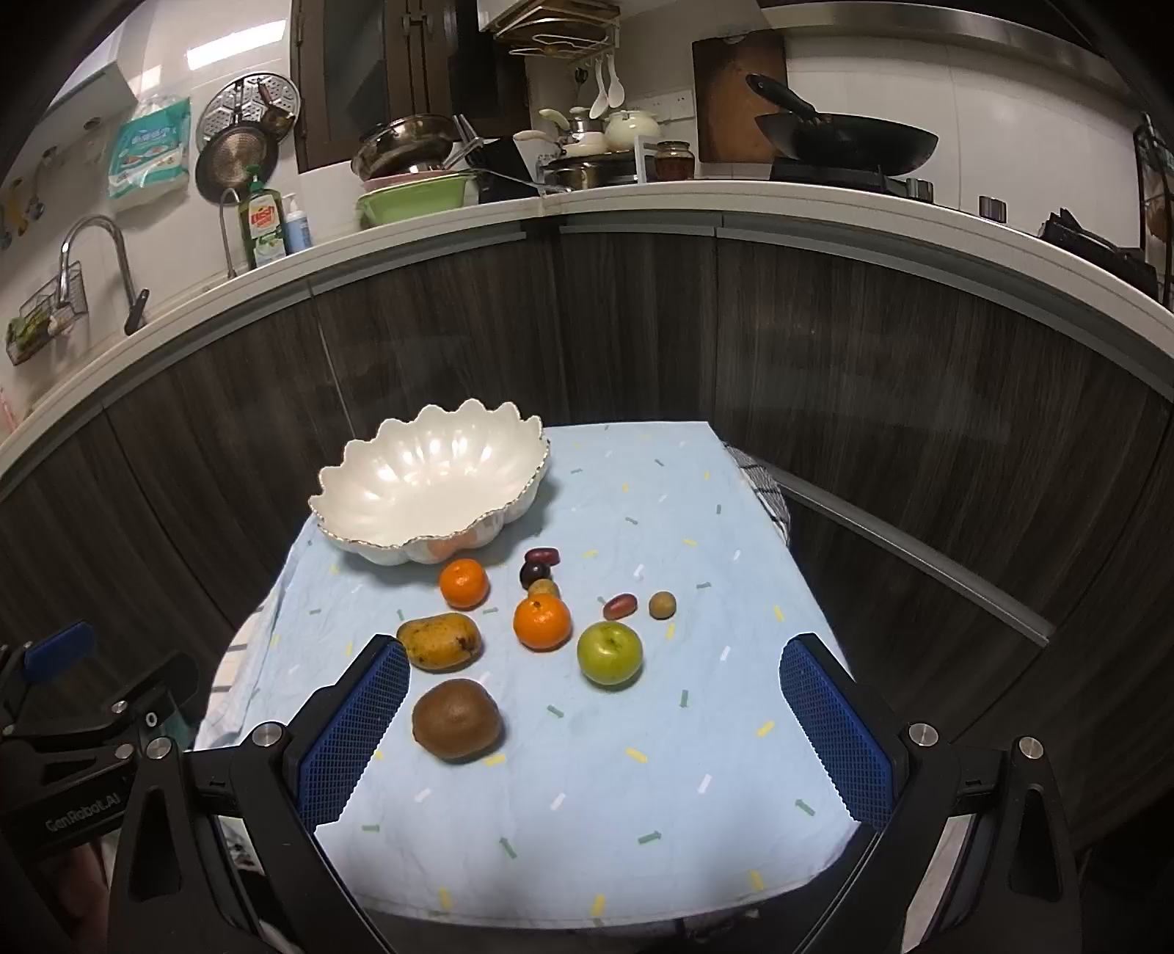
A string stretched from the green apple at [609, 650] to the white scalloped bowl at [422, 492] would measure 35.0cm.
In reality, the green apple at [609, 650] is 4.6cm wide.
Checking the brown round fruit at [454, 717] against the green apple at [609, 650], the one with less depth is the brown round fruit.
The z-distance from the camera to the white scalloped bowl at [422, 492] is 54.3cm.
